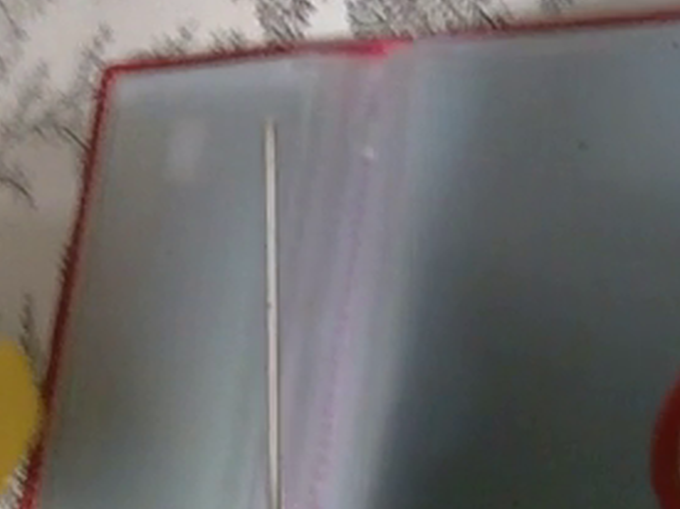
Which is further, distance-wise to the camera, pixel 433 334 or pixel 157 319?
pixel 157 319

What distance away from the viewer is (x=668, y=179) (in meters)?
0.119

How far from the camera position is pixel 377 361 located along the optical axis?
146 millimetres

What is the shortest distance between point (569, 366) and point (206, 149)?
0.087m

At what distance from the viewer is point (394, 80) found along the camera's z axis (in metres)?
0.154

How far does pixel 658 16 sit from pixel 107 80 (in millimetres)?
126

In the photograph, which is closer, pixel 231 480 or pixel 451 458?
pixel 451 458

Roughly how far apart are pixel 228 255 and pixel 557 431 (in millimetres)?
72

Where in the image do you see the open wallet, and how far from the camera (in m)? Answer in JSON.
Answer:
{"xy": [552, 282], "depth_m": 0.128}

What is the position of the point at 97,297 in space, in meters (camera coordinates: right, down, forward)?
(-0.051, 0.009, 0.200)

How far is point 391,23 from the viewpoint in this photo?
0.159 meters

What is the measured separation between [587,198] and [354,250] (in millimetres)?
40

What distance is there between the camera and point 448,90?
146 millimetres

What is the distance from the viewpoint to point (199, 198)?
182 millimetres

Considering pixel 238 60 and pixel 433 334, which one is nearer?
pixel 433 334

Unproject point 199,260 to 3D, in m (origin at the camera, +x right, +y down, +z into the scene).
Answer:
(-0.026, 0.001, 0.179)

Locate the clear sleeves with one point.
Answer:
(179, 332)

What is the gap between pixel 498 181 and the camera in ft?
0.447

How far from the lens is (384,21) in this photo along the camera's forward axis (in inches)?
6.31
